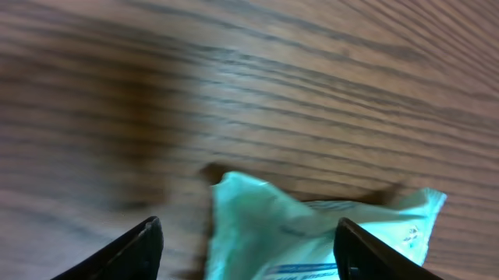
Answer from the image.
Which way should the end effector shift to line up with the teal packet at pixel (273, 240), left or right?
To grasp the teal packet at pixel (273, 240), the jaws have to slide right.
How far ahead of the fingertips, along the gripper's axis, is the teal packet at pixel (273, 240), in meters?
In the gripper's forward direction, the gap from the tips to the teal packet at pixel (273, 240) measures 0.014 meters.
